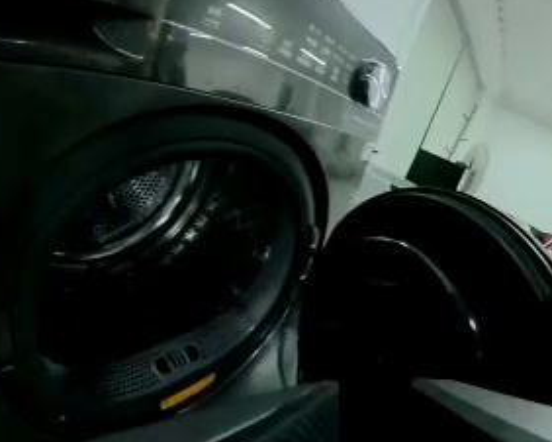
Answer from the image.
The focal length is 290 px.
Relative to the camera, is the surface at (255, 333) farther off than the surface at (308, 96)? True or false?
True.

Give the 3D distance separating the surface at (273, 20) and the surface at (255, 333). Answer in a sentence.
That's roughly 474 millimetres.

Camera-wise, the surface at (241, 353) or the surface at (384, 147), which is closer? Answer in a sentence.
The surface at (241, 353) is closest.

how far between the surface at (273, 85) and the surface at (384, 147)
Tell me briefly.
2427 millimetres or so.

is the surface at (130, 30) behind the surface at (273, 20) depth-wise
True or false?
False.

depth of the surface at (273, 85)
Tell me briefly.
About 273 millimetres.

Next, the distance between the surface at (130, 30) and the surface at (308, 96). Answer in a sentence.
They're about 184 millimetres apart.

